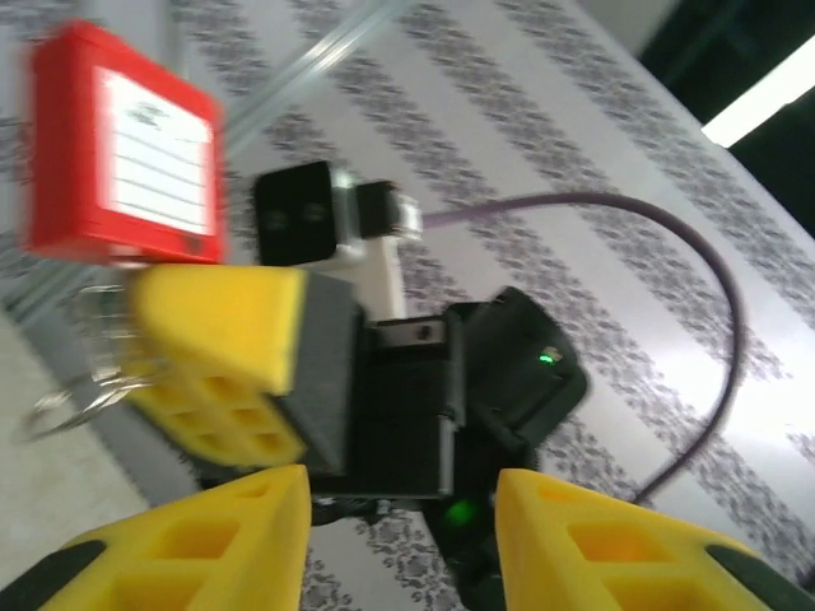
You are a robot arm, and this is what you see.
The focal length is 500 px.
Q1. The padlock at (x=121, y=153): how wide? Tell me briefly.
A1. 1.6 inches wide.

